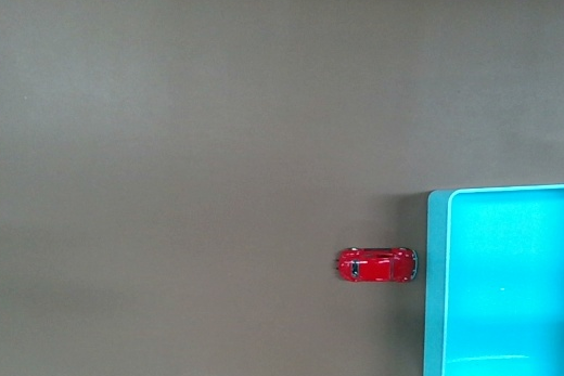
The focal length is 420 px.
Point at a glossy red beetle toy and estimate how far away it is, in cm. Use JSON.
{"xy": [395, 266], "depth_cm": 57.7}
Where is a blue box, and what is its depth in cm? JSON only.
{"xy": [525, 347], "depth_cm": 62.9}
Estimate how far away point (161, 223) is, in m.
0.592
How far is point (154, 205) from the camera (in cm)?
58.7
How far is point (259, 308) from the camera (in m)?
0.619
